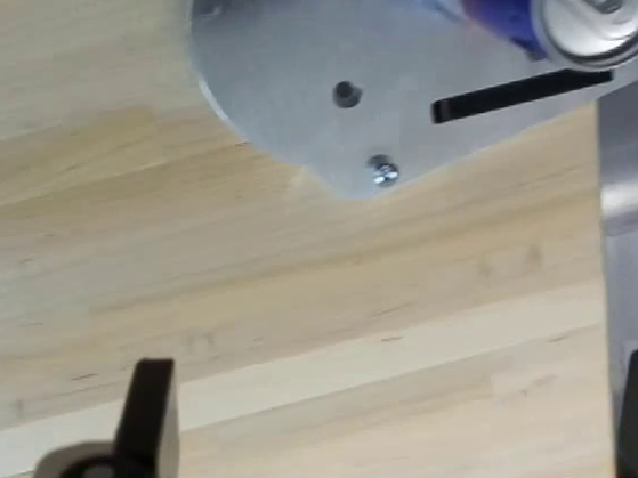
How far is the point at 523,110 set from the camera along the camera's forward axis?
45.1cm

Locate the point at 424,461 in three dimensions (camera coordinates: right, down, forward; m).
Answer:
(0.069, 0.147, 0.551)

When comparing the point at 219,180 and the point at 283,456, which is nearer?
the point at 219,180

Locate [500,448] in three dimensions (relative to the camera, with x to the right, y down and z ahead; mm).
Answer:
(120, 140, 559)

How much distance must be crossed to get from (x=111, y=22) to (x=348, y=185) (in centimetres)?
14.7

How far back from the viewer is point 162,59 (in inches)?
16.64

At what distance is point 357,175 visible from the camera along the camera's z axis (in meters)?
0.448

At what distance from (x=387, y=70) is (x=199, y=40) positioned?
9.6cm

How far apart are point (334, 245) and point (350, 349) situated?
7.0cm

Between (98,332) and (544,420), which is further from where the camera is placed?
(544,420)

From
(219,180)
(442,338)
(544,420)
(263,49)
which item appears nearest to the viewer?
(263,49)

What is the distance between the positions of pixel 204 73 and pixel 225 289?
0.128 metres

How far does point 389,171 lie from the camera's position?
450 millimetres

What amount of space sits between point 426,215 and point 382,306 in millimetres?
61

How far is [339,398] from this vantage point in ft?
1.707

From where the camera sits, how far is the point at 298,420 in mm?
521

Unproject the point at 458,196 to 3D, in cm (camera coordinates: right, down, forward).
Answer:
(7.8, -2.3, 48.4)

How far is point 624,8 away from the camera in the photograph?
302 mm

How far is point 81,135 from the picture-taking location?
0.428 metres

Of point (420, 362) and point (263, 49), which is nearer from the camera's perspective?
point (263, 49)

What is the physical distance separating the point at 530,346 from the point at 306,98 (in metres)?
0.222

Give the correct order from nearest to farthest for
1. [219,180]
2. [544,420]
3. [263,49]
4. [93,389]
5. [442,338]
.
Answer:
[263,49]
[219,180]
[93,389]
[442,338]
[544,420]

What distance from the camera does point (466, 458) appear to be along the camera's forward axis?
0.556m
